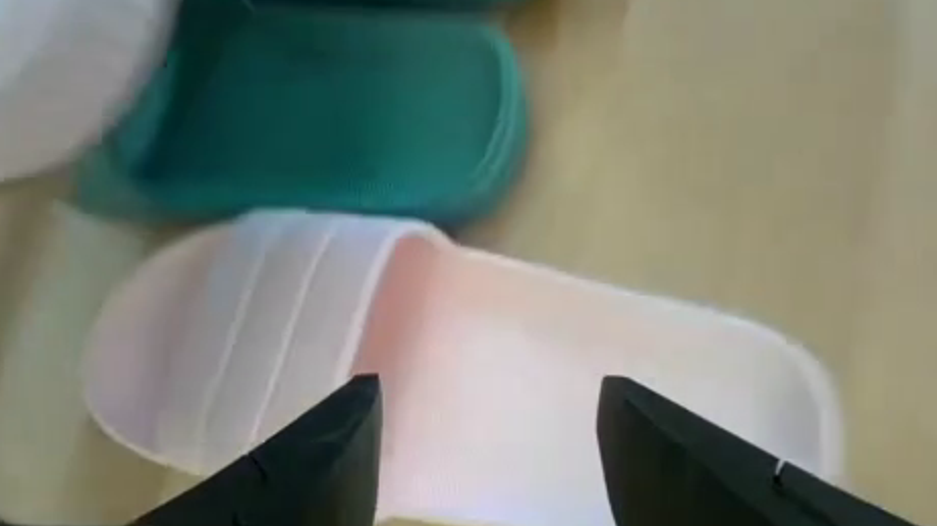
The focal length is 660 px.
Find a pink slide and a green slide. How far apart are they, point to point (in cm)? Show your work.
Pink slide: pixel (294, 300), depth ≈ 22.5 cm
Green slide: pixel (326, 111), depth ≈ 25.3 cm
Offset across the image ≈ 7.3 cm
Depth offset = 25.3 − 22.5 = 2.8 cm
Straight-line distance = √(offset across the image² + depth offset²) = √(7.3² + 2.8²) = 7.8 cm
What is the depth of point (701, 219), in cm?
22.6
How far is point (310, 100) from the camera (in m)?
0.256
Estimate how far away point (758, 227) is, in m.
0.220
